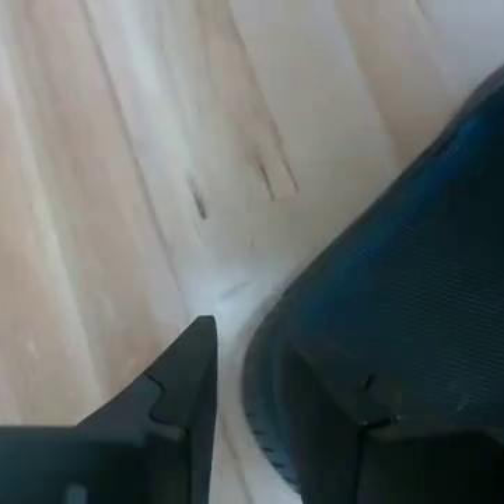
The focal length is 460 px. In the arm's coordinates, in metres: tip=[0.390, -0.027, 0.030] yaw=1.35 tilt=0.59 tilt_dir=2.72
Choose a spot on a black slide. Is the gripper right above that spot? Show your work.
Black slide: pixel (480, 238)
Where the gripper would land: (217, 337)
Gap right in the image ≈ 0.072 m
Gap up in the image ≈ 0.027 m
Image right, in the arm's axes = (cos(yaw), sin(yaw)) = (cos(1.35), sin(1.35)) = (0.219, 0.976)
Image up, in the arm's axes = (-sin(yaw), cos(yaw)) = (-0.976, 0.219)
Move = gap right × image right + gap up × image up = 0.072 × (0.219, 0.976) + 0.027 × (-0.976, 0.219) = (-0.011, 0.076) m
Goal = tip + move = (0.390, -0.027) + (-0.011, 0.076) = (0.379, 0.049) m
Length of the move = √((-0.011)² + 0.076²) = 0.077 m
Lined up (within 0.02 m)? 0.077 ≥ 0.02, so no
